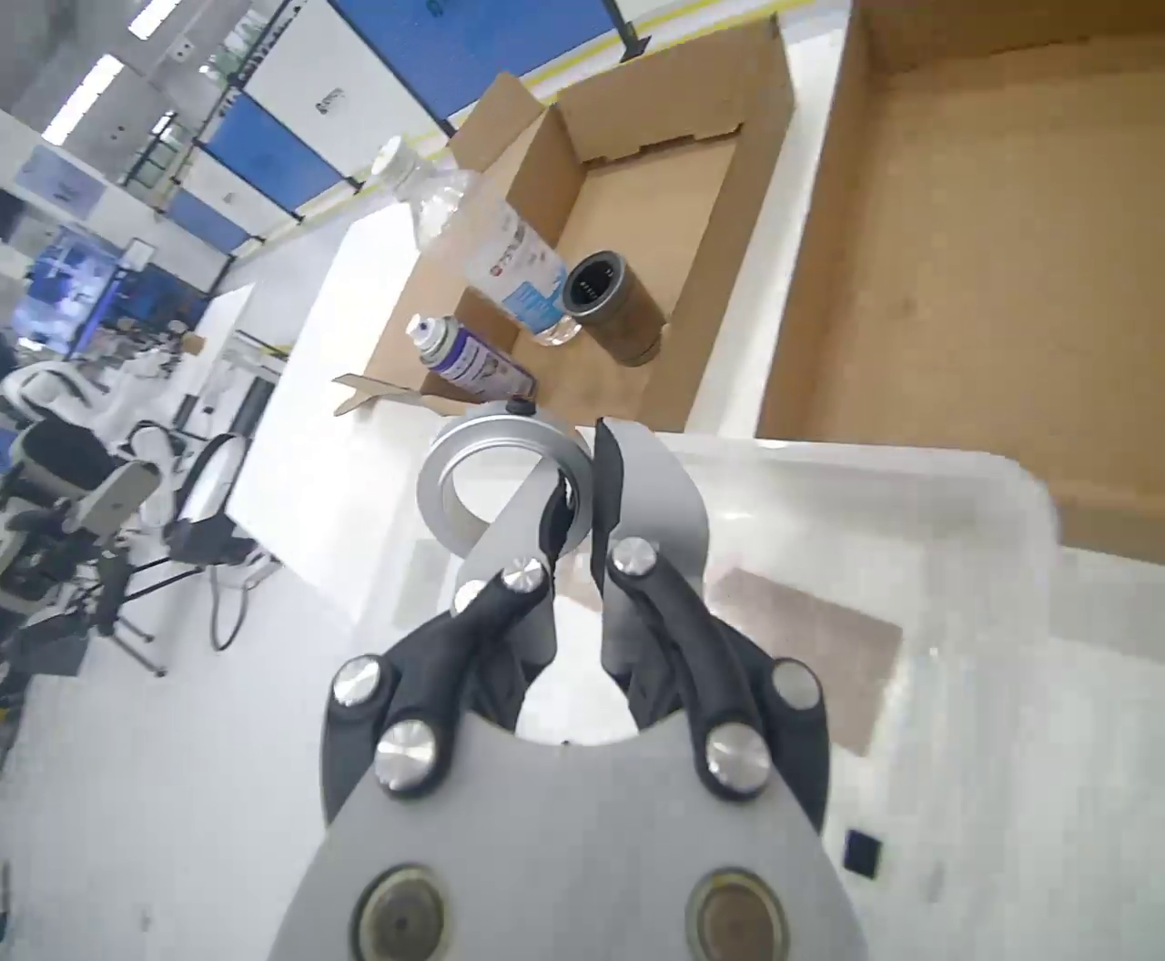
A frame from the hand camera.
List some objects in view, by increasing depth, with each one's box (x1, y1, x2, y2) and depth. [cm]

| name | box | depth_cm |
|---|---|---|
| clear plastic bin | [361, 435, 1057, 961] | 19.3 |
| clear plastic bottle | [372, 137, 579, 346] | 27.3 |
| black metal cylinder | [563, 250, 666, 367] | 30.7 |
| spray can | [406, 315, 536, 401] | 31.4 |
| cardboard box | [337, 19, 794, 430] | 38.4 |
| cardboard box | [180, 332, 207, 356] | 229.6 |

